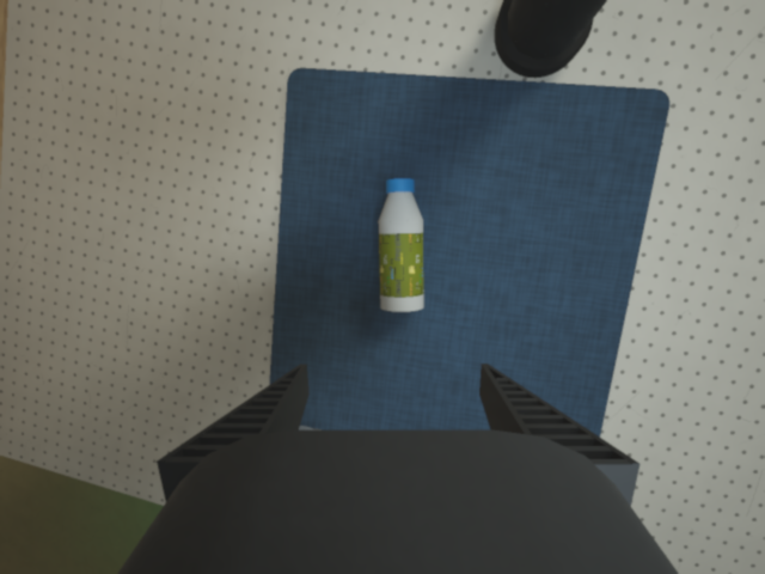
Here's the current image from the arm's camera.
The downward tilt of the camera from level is 79 deg.
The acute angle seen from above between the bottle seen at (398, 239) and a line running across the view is 89 deg.
